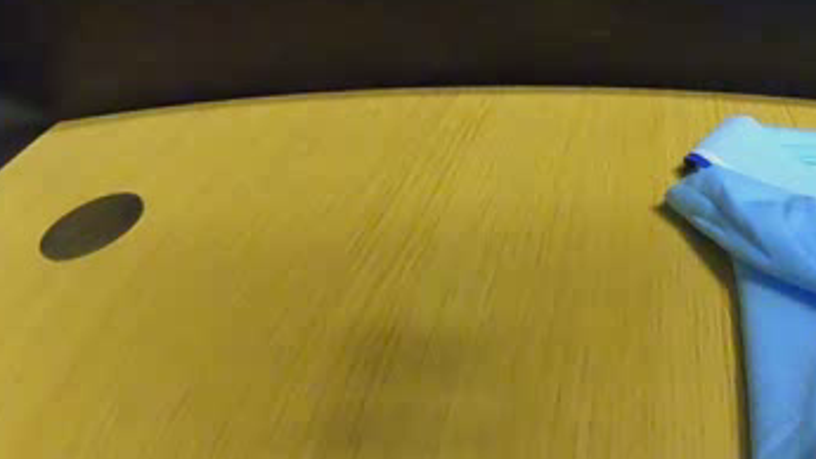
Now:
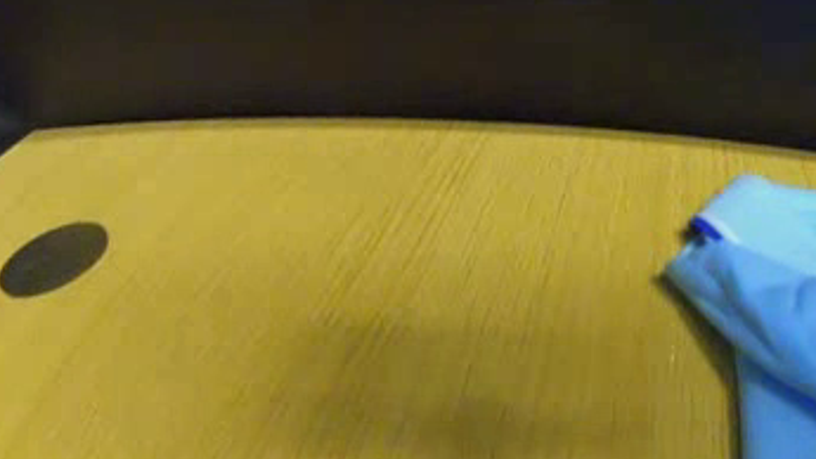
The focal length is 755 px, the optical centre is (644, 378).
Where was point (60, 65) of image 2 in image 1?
[80, 58]
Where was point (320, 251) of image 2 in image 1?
[343, 204]
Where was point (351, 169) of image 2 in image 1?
[366, 134]
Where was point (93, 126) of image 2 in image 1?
[117, 113]
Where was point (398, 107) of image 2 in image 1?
[407, 78]
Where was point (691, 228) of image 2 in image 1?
[686, 162]
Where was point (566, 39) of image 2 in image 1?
[559, 4]
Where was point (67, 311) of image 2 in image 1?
[102, 274]
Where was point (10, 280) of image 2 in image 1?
[49, 248]
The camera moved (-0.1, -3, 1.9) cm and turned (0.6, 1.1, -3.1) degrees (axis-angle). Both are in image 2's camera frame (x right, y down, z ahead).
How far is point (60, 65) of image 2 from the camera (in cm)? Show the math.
Same point in image 1: (80, 58)
Lens distortion: too large to triangulate
Depth by eye ≈ 26.9 cm
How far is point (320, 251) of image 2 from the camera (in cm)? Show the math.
Same point in image 1: (343, 204)
Lens distortion: too large to triangulate
Depth by eye ≈ 26.4 cm
